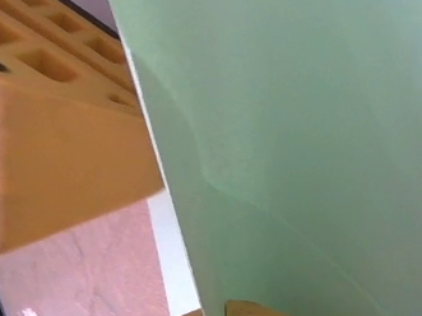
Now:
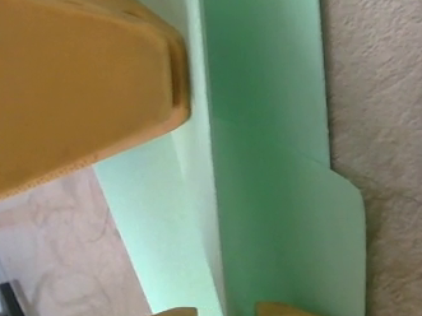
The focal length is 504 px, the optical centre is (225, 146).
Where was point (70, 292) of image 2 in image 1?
hidden
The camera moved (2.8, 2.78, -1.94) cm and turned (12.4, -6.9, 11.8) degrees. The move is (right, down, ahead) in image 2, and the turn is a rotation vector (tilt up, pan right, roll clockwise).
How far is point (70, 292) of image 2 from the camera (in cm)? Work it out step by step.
In image 1: hidden, so can't triangulate
Depth ~ 26.1 cm
